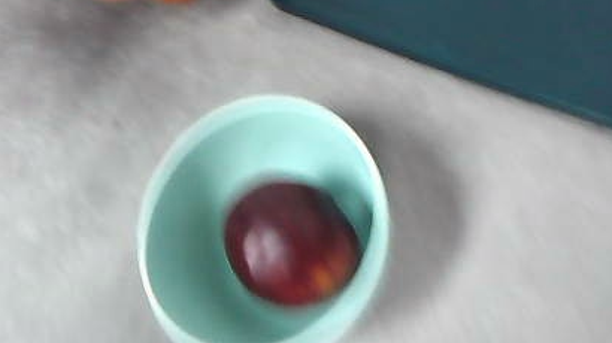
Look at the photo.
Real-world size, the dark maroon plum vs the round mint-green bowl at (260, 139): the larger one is the round mint-green bowl.
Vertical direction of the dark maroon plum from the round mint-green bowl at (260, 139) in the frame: down
